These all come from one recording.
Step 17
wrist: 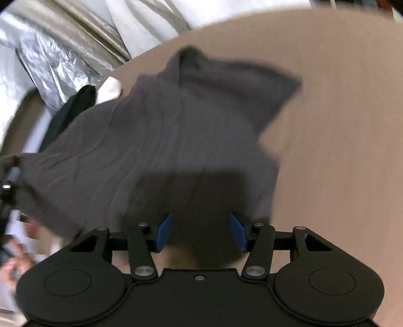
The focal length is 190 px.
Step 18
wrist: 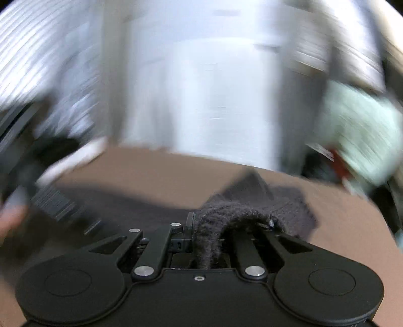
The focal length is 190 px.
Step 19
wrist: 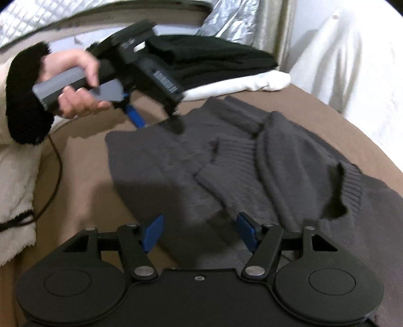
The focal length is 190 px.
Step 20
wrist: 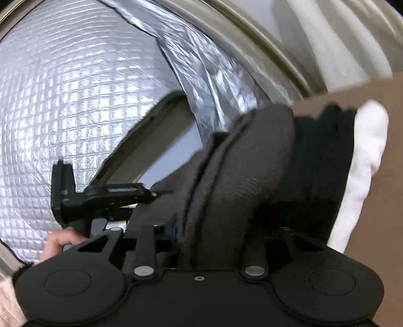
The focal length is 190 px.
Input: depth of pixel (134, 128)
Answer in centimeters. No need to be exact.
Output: Approximately 68 centimetres.
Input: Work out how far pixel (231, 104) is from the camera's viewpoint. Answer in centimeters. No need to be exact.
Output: Approximately 85 centimetres.
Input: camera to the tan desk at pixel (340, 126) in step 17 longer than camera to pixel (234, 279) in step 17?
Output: Yes.
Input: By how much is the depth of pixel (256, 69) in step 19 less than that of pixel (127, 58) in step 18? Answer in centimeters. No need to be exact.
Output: 78 centimetres.
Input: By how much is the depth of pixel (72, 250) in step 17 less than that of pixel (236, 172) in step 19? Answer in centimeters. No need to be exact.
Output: 17 centimetres.
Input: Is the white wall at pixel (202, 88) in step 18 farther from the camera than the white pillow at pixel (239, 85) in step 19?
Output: Yes.
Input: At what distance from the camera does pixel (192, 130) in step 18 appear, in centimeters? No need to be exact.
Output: Approximately 88 centimetres.
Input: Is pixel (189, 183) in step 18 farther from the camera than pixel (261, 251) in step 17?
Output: Yes.
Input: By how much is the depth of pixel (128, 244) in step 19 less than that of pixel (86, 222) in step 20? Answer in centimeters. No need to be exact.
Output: 14 centimetres.
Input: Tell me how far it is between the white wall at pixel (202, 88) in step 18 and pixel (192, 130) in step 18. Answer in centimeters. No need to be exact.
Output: Approximately 22 centimetres.
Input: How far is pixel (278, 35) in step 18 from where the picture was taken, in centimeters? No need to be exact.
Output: Approximately 72 centimetres.
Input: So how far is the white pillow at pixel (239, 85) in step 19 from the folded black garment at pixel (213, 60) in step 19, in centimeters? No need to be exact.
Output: Approximately 9 centimetres.
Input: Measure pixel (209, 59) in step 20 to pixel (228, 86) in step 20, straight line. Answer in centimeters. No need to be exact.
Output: Approximately 16 centimetres.
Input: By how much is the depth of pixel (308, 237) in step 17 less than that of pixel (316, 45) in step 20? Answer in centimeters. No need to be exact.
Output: 35 centimetres.
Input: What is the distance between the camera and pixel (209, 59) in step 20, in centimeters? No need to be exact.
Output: Approximately 77 centimetres.
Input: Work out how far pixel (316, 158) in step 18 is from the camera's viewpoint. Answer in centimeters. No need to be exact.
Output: Approximately 86 centimetres.
